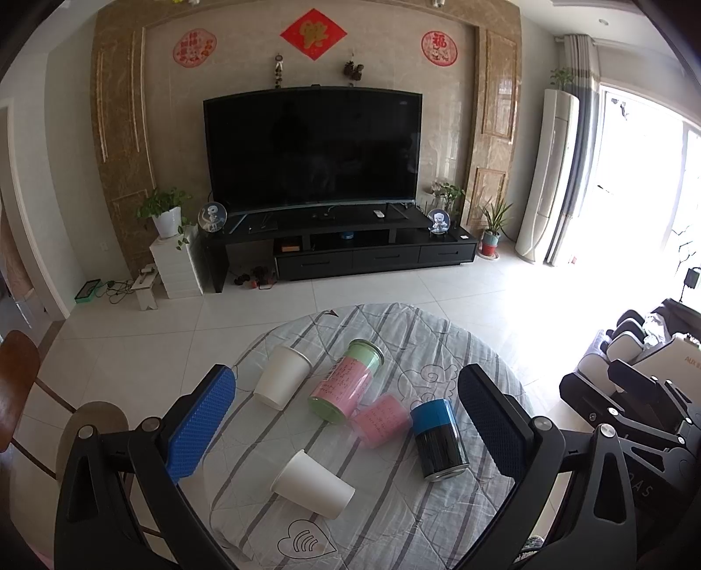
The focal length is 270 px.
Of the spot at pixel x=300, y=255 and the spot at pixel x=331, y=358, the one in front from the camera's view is the spot at pixel x=331, y=358.
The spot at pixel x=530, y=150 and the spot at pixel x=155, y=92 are 3.15 m apart.
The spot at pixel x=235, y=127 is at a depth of 1.34 m.
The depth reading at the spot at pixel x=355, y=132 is 1.53 m.
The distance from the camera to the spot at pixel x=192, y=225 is 1.67 m.
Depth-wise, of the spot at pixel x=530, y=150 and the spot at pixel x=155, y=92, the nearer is the spot at pixel x=155, y=92.
